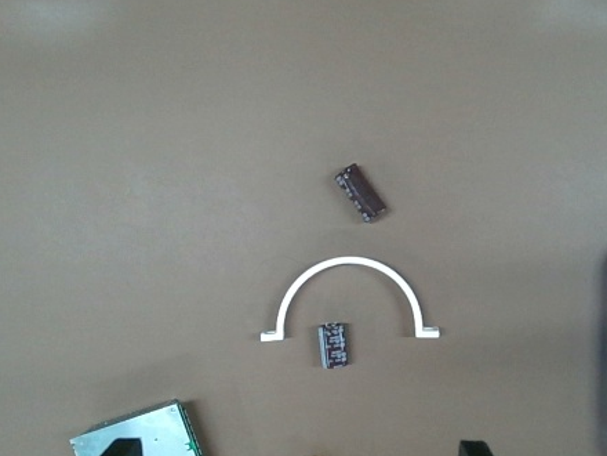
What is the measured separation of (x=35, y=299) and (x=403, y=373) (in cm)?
44.0

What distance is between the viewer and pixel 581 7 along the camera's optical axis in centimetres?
59.5

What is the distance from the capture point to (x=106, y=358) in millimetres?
631

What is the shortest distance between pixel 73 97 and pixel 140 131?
87 millimetres

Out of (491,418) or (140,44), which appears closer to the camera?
(491,418)

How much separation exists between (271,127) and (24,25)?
0.311 m

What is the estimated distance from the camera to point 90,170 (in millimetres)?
639

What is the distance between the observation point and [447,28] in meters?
0.607

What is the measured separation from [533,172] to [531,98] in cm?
8.2

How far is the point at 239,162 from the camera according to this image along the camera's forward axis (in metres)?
0.624

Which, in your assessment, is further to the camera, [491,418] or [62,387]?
[62,387]

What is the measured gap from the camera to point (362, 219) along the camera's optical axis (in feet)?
1.999

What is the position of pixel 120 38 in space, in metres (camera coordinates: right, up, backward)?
(-0.208, 0.216, -0.640)

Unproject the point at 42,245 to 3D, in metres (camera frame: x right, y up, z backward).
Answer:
(-0.305, -0.021, -0.641)

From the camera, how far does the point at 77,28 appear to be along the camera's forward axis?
0.645 meters

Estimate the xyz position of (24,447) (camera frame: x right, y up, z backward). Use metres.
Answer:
(-0.333, -0.262, -0.636)

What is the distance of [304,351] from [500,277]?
0.240 m

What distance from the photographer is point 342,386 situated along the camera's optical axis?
0.606 metres

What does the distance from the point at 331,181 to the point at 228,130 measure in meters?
0.132

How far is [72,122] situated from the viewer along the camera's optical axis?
2.107 feet
